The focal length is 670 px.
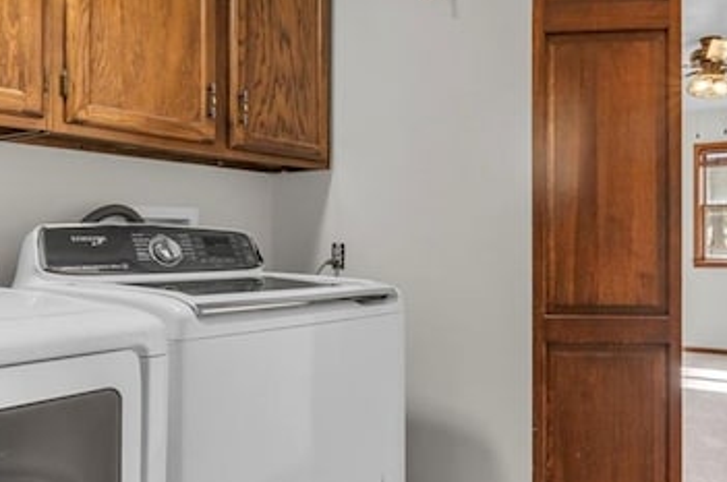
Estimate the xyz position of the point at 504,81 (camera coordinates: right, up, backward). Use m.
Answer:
(0.44, 0.50, -2.05)

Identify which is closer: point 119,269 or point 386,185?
point 119,269

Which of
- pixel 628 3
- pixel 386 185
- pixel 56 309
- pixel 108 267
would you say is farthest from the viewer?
pixel 386 185

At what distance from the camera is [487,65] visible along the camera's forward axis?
2.08 meters

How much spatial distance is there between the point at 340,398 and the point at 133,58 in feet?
3.56

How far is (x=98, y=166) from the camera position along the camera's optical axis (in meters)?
2.27

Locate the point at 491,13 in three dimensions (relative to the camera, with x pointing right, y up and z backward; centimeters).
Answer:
(41, 72, -206)

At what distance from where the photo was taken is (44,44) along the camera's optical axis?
1.80m

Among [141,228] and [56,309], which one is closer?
[56,309]

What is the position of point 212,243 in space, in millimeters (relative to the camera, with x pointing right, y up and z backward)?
(-466, -4, -2264)

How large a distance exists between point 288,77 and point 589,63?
106 cm

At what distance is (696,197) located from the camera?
6388 millimetres

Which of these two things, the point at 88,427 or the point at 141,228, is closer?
the point at 88,427

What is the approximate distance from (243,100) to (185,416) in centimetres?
114

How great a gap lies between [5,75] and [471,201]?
127 cm

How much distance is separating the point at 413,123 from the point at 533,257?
0.70m

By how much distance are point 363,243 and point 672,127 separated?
1165 millimetres

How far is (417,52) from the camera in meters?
2.26

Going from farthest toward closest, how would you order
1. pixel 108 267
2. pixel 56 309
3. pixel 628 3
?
1. pixel 108 267
2. pixel 628 3
3. pixel 56 309

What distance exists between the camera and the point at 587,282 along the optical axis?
176 cm

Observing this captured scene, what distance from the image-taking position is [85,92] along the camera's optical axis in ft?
6.16

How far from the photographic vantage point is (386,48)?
7.70 ft

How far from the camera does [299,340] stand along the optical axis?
1.61 metres
